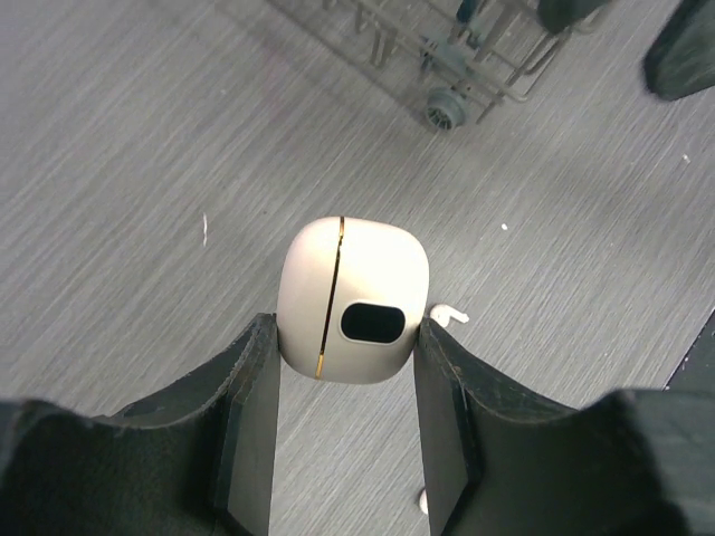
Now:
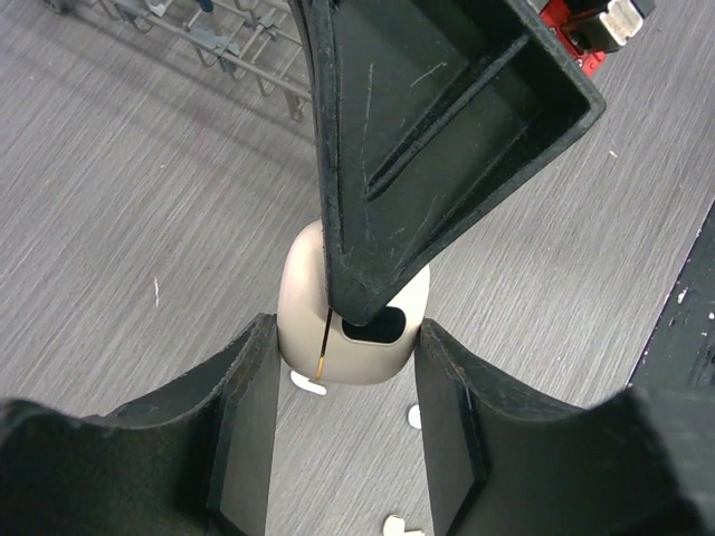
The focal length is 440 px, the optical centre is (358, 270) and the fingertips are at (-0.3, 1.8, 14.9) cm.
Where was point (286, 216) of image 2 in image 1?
[354, 169]
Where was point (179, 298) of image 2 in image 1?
[229, 240]
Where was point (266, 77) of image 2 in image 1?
[366, 6]
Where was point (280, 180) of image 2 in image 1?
[352, 129]
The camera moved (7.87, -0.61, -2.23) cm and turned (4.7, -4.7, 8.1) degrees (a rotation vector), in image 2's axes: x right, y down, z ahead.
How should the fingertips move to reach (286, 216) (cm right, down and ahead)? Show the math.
Same point in image 1: (354, 169)
Lens distortion: small
Without the rotation = (354, 169) rotated by (-4.7, 4.7, -8.1) degrees = (378, 205)
Shift in x = 378 - 286 = 92 px
Pixels from centre = 378 - 358 = 20 px
Depth = (focal length * move right - pixels from centre * move ahead) / shift = (440 * 7.87 - 20 * (-2.23)) / 92 = (3462.8 - (-44.6)) / 92 = 3507.4 / 92 = 38.1 cm
Right of the camera = (x - centre x) * depth / focal length = (286 - 358) * 38.1 / 440 = -6.2 cm
Down from the camera = (y - centre y) * depth / focal length = (216 - 270) * 38.1 / 440 = -4.7 cm
Offset = (right, down, depth) - fingertips = (-6.2, -4.7, 38.1) - (-0.3, 1.8, 14.9) = (-5.9, -6.5, 23.2) cm
Between the fingers? no
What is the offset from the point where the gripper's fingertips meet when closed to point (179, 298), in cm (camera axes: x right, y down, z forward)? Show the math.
Same point in image 1: (229, 240)
Lens distortion: small
Without the rotation = (229, 240) rotated by (-4.7, 4.7, -8.1) degrees = (267, 292)
Shift in x = 267 - 179 = 88 px
Pixels from centre = 267 - 358 = -91 px
Depth = (focal length * move right - pixels from centre * move ahead) / shift = (440 * 7.87 - (-91) * (-2.23)) / 88 = (3462.8 - 202.93) / 88 = 3259.87 / 88 = 37.0 cm
Right of the camera ≈ -15.2 cm
Down from the camera ≈ 2.4 cm
Offset = (right, down, depth) - fingertips = (-15.2, 2.4, 37.0) - (-0.3, 1.8, 14.9) = (-14.9, 0.6, 22.1) cm
Between the fingers? no
